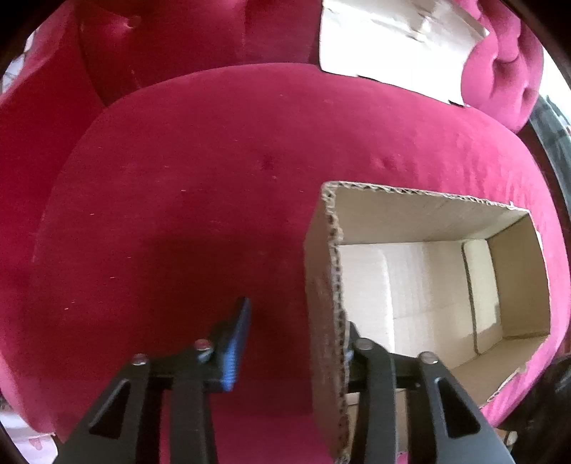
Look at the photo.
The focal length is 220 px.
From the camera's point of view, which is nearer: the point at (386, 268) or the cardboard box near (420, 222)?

The nearer one is the cardboard box near (420, 222).

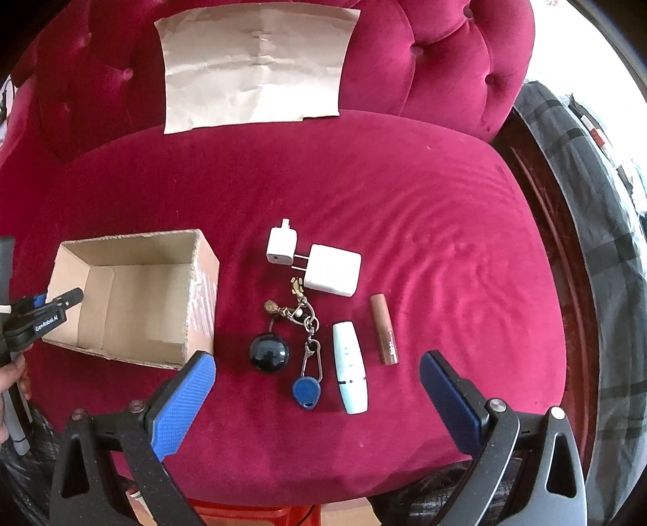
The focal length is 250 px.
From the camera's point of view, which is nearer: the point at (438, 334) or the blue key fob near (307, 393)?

The nearer one is the blue key fob near (307, 393).

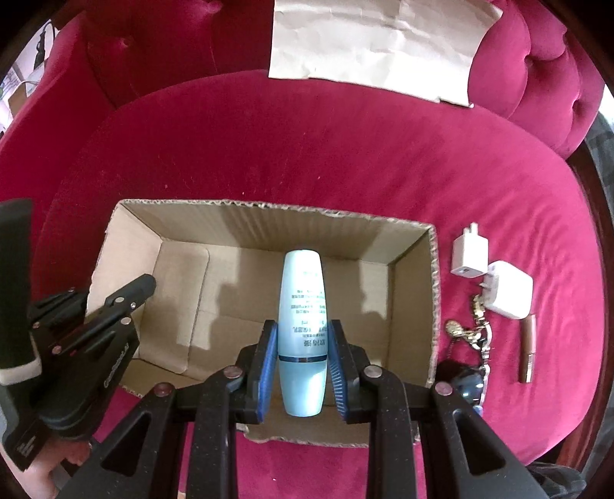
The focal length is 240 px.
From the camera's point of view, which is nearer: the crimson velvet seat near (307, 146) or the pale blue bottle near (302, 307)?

The nearer one is the pale blue bottle.

